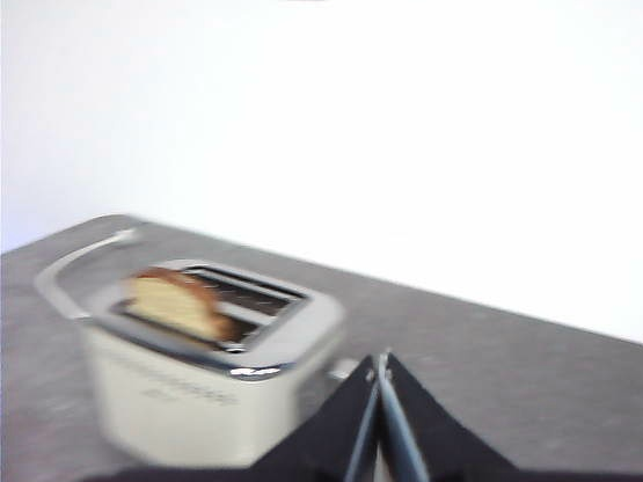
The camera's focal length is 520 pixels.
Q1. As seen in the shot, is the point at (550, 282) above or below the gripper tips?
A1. Above.

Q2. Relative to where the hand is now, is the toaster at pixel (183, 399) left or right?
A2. left

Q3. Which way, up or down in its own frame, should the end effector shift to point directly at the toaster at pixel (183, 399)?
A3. down

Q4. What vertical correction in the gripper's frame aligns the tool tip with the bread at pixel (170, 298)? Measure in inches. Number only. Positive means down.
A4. 5.2

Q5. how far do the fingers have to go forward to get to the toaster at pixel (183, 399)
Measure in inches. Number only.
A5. 11.8

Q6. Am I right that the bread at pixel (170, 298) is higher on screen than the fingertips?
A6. Yes.

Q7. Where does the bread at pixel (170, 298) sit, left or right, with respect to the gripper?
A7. left

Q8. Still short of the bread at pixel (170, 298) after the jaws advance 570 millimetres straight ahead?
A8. No.

